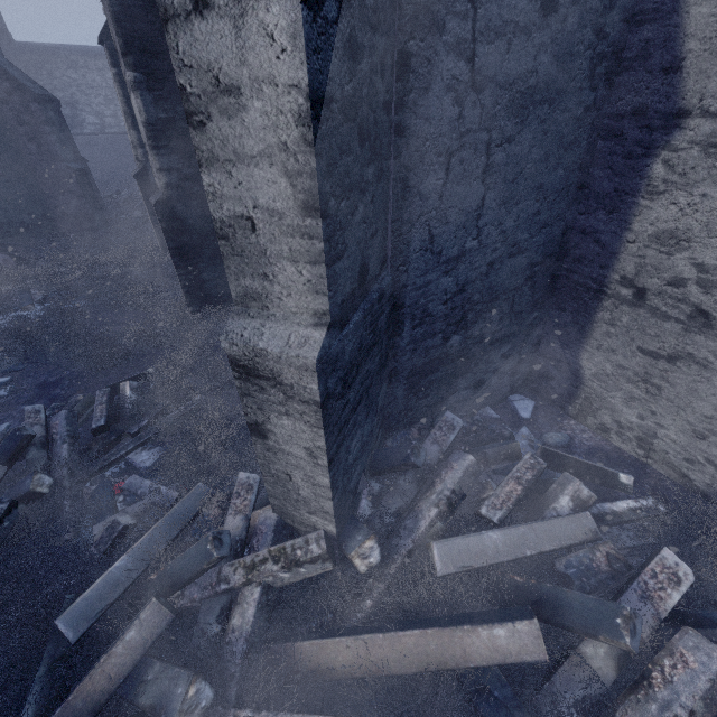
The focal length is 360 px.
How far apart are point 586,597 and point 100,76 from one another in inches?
1770

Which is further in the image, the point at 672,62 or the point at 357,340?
the point at 672,62

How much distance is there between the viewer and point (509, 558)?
9.01 feet

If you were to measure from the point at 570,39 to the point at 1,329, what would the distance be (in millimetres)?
8817

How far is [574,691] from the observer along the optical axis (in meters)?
2.18

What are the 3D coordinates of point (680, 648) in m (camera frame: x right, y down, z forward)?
(1.96, 1.76, 2.18)

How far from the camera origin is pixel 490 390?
4.60m

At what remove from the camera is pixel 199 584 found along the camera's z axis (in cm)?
268

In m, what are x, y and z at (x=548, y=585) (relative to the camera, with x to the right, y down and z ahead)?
(1.30, 1.55, 2.46)

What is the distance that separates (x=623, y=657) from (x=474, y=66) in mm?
3962

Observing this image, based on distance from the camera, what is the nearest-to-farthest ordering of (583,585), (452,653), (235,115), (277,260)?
(235,115) < (277,260) < (452,653) < (583,585)

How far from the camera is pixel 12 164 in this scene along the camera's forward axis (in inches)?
414

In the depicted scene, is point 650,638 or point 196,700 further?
point 650,638

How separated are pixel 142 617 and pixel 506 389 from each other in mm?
4394

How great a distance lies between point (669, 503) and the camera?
3.35 m

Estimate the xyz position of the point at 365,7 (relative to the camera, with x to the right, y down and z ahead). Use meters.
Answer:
(0.03, -1.62, 1.65)

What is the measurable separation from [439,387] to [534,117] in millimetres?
2580

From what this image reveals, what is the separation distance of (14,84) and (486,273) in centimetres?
1404

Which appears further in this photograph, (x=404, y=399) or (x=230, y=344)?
(x=404, y=399)

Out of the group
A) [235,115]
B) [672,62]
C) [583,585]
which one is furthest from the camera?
[672,62]

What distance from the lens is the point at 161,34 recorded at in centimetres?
462

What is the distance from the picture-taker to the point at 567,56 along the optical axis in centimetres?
281

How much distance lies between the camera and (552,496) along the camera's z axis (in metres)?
3.27
